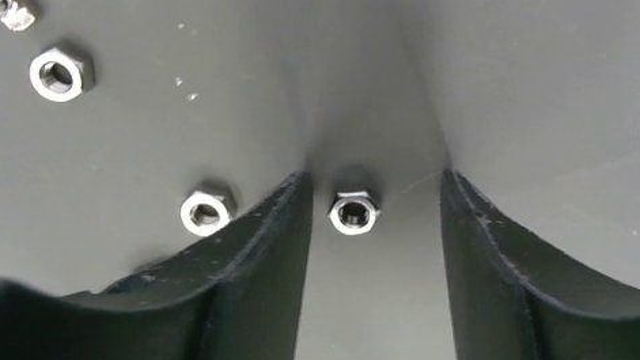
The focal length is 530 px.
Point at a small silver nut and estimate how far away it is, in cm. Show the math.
Location: (60, 72)
Edge pixels: (34, 87), (90, 59)
Span in pixels = sqrt((90 - 34)**2 + (87 - 59)**2) = 63 px
Actual span ~ 1.6 cm
Depth = focal length * actual span / span in pixels = 530 * 1.6 / 63 = 13.5 cm
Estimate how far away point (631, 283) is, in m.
0.163
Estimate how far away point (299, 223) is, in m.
0.122
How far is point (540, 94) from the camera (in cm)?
14.1
